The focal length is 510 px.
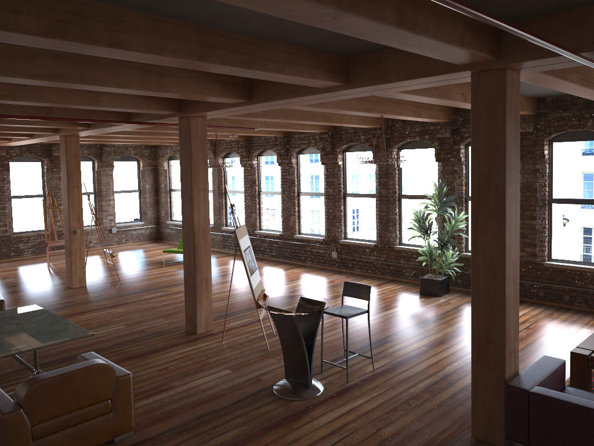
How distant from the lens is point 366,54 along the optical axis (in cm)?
481

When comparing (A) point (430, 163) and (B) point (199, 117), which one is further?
(A) point (430, 163)

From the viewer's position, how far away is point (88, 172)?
51.3 feet

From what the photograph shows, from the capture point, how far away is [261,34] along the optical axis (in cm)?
405

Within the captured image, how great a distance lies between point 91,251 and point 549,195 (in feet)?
40.5

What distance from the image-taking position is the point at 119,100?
21.0ft

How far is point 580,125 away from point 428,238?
10.4 ft

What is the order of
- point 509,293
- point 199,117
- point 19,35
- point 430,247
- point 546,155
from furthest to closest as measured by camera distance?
1. point 430,247
2. point 546,155
3. point 199,117
4. point 509,293
5. point 19,35

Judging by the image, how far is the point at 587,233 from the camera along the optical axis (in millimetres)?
8179

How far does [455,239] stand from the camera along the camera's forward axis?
9.62 meters

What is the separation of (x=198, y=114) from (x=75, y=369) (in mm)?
3705

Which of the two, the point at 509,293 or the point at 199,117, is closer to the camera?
the point at 509,293

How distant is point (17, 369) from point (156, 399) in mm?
2112

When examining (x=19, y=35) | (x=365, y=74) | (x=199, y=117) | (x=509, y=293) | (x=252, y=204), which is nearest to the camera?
(x=19, y=35)

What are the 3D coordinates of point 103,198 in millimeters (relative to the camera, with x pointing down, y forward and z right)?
(-10, 15808, -5951)

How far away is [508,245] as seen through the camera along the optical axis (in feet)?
13.6

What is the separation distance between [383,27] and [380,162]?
488cm

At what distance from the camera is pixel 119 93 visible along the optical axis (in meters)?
6.39

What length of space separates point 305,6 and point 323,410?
3.86 meters

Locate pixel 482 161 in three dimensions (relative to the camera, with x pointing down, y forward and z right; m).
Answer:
(-0.31, 4.20, 1.52)

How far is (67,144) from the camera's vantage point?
10.3m

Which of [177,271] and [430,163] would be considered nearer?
[430,163]

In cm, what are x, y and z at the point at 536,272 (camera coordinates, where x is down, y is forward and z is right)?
(123, 861, 402)
